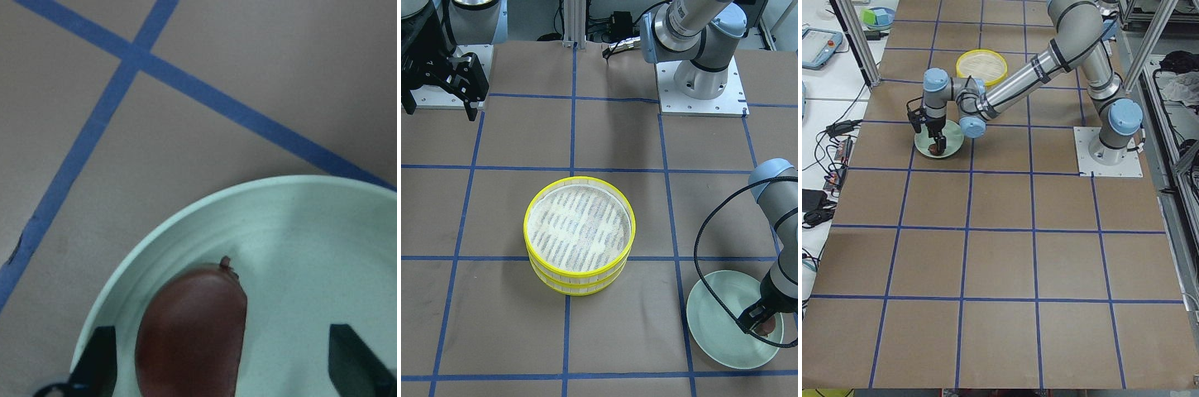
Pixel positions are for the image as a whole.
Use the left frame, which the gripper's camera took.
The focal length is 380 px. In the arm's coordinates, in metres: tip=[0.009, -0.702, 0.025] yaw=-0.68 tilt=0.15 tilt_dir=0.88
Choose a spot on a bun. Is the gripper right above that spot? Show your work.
Bun: at (190, 334)
Spot straight below the gripper: (220, 337)
Error right in the image: about -0.013 m
Error up in the image: about 0.008 m
Image right, in the arm's axes = (cos(yaw), sin(yaw)) = (cos(-0.68), sin(-0.68)) = (0.778, -0.629)
Image up, in the arm's axes = (-sin(yaw), cos(yaw)) = (0.629, 0.778)
Move = error right * image right + error up * image up = -0.013 * (0.778, -0.629) + 0.008 * (0.629, 0.778) = (-0.005, 0.014) m
New position = tip + move = (0.009, -0.702) + (-0.005, 0.014) = (0.004, -0.688) m
Length of the move = sqrt((-0.005)^2 + 0.014^2) = 0.015 m
Lined up (within 0.02 m)? 0.015 < 0.02, so yes
